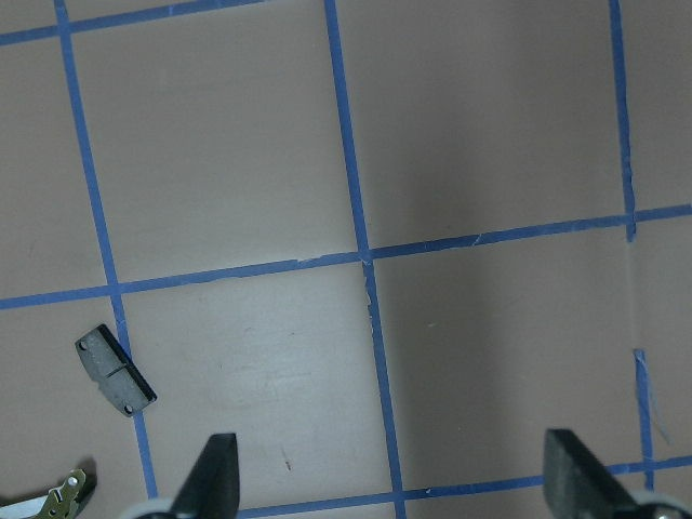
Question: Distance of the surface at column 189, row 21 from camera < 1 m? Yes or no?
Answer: Yes.

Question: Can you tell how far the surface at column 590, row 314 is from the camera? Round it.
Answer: 0.47 m.

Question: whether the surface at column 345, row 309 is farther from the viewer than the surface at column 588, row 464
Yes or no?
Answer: Yes.

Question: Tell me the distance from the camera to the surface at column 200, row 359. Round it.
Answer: 0.48 m.

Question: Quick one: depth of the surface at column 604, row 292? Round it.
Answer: 0.46 m.

